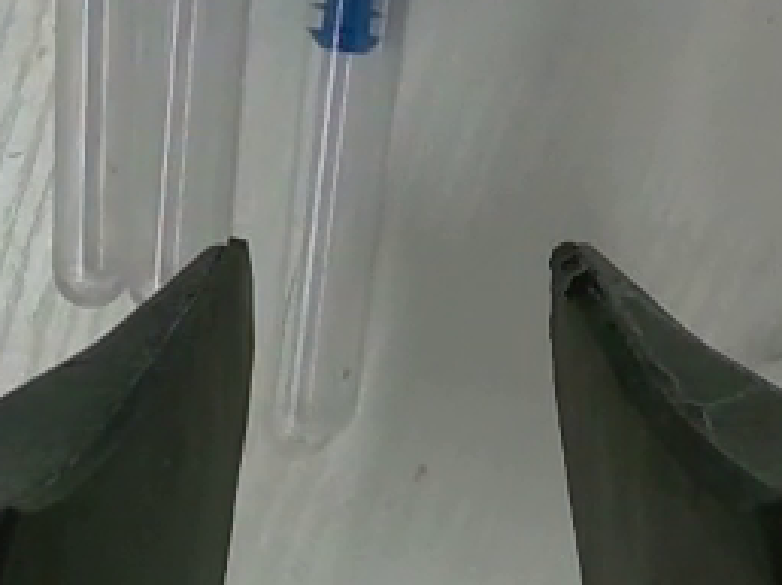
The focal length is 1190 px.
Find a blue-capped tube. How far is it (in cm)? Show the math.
Position in the image: (350, 62)
Endpoints: (296, 183), (384, 191)
Apparent span = sqrt((384 - 296)^2 + (191 - 183)^2) = 88 px
True span ≈ 1.4 cm
Distance = focal length * true span / apparent span = 1190 * 1.4 / 88 = 18.9 cm
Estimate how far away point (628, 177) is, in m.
0.192
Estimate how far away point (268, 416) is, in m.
0.197
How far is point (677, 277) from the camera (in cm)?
19.3
